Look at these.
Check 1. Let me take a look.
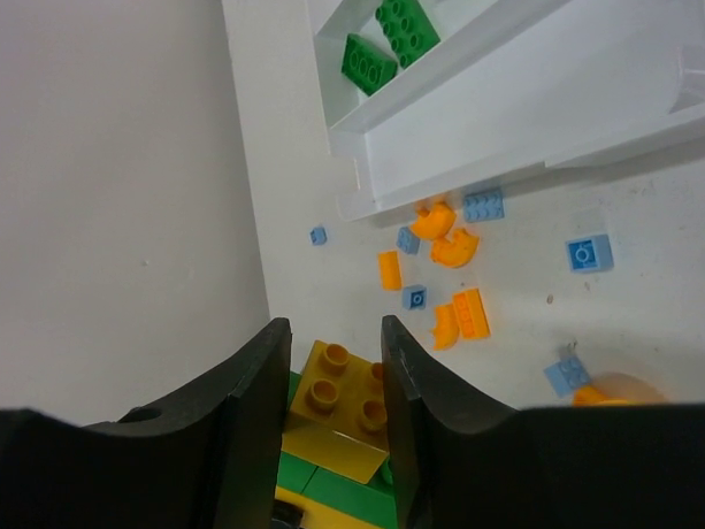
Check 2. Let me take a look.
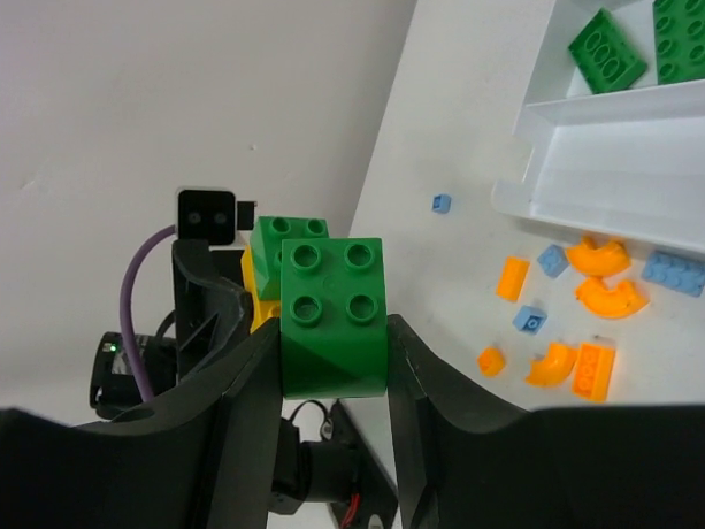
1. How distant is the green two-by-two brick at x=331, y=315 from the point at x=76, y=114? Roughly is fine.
633 mm
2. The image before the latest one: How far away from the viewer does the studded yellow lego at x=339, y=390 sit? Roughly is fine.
Somewhere near 136 mm.
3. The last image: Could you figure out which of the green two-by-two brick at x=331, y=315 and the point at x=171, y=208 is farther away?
The point at x=171, y=208.
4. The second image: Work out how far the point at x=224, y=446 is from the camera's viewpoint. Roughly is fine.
The point at x=224, y=446 sits about 73 mm away.
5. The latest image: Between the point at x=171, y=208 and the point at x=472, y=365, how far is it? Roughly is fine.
I'd say 504 mm.
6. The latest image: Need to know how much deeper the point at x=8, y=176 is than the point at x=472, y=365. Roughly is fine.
220 mm behind.
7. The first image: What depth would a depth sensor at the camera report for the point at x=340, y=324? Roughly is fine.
Maybe 490 mm.
